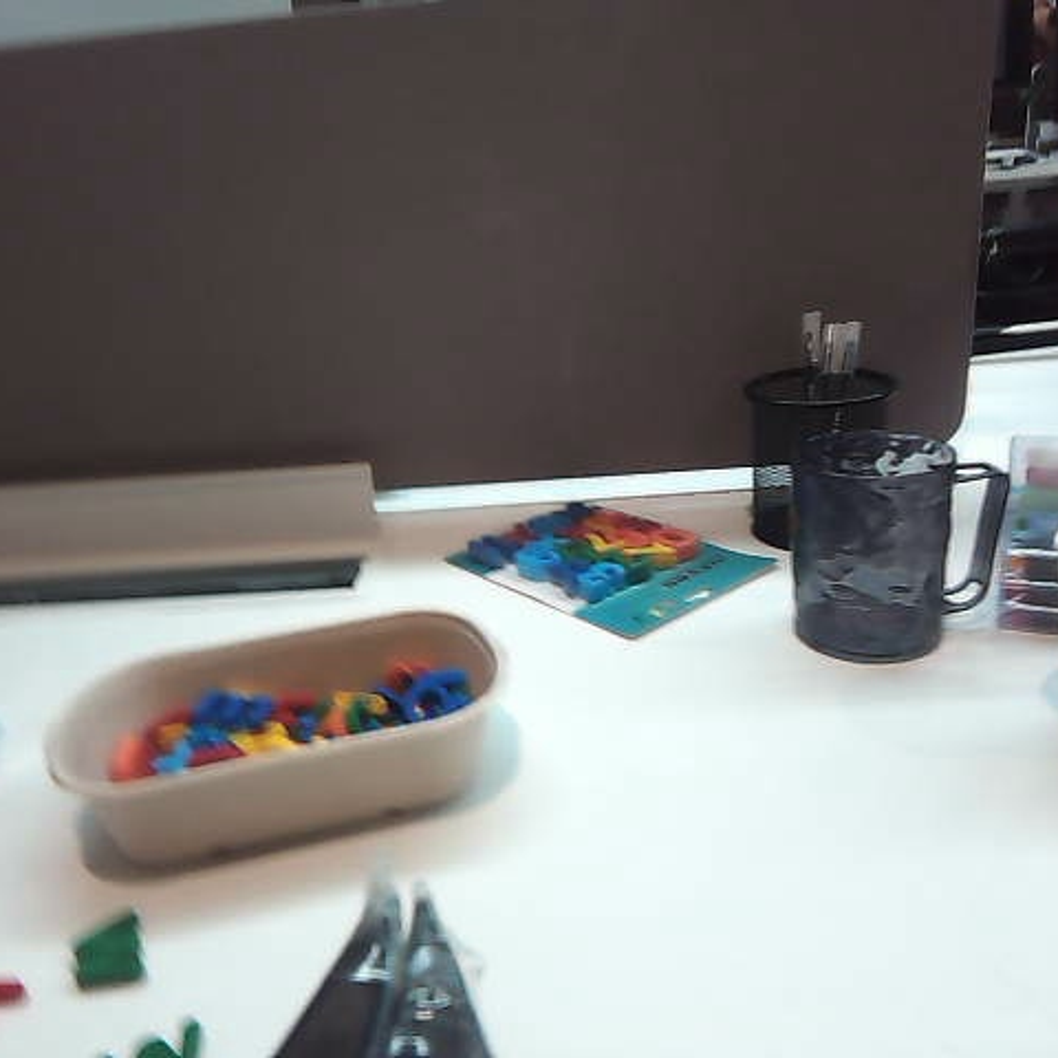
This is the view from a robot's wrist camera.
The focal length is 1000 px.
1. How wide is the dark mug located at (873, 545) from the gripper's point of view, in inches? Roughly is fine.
4 in
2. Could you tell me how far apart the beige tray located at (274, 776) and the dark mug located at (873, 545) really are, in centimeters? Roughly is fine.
29 cm
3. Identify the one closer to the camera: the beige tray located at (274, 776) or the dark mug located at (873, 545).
The beige tray
